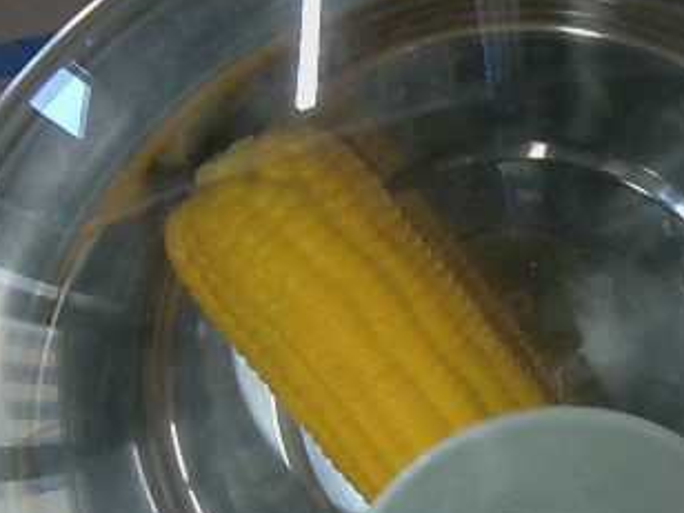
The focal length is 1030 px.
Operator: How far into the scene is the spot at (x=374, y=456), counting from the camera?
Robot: 22.9 cm from the camera.
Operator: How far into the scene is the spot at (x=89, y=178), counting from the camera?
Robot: 19.2 cm from the camera.
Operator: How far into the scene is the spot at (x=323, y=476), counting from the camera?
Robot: 27.1 cm from the camera.
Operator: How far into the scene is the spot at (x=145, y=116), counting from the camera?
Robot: 18.7 cm from the camera.
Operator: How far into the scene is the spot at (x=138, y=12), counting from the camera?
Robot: 17.8 cm from the camera.
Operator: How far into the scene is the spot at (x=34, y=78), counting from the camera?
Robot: 18.0 cm from the camera.
